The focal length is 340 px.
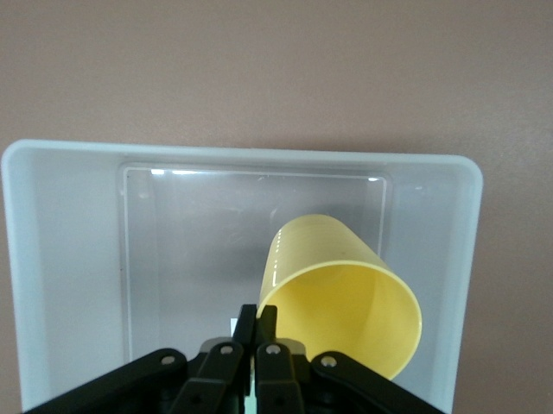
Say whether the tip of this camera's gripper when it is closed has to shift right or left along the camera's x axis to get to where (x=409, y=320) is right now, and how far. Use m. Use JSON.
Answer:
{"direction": "right", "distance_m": 0.074}

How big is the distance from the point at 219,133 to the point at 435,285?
18.7 centimetres

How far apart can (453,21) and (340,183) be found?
0.486ft

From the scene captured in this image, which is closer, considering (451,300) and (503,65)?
(451,300)

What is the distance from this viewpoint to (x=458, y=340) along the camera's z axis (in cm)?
18.4

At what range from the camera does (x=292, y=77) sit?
25.6 cm

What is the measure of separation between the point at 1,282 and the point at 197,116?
22.0 centimetres

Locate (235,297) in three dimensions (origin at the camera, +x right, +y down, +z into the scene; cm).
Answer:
(-3.7, 7.3, 28.0)

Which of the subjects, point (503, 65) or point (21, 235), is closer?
point (21, 235)

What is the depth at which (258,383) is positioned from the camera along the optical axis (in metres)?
0.093

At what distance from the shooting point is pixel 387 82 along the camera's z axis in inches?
10.14

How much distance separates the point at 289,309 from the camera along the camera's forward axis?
22.5cm

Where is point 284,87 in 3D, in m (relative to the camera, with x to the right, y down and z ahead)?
(0.004, -0.095, 0.257)

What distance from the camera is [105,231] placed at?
25.7cm

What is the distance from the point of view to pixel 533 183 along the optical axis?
0.882 feet

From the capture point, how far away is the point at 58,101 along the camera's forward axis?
0.257 m

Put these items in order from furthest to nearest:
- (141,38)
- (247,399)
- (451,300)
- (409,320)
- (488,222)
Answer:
(488,222)
(141,38)
(451,300)
(409,320)
(247,399)

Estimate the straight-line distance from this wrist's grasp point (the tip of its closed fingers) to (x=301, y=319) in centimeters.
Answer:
6.1

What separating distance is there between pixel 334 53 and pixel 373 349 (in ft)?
0.688

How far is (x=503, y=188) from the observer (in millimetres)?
269

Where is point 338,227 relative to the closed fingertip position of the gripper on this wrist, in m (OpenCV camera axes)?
(0.049, -0.051, 0.054)

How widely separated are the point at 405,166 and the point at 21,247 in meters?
0.209

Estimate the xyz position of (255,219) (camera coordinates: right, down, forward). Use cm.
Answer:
(-1.9, 0.7, 27.1)

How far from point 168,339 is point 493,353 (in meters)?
0.281

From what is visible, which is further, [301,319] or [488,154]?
[488,154]

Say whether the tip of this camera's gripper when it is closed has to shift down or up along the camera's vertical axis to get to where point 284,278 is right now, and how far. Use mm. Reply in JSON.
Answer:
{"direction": "up", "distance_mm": 33}

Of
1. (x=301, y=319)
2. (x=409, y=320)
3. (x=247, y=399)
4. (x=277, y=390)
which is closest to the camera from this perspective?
(x=277, y=390)
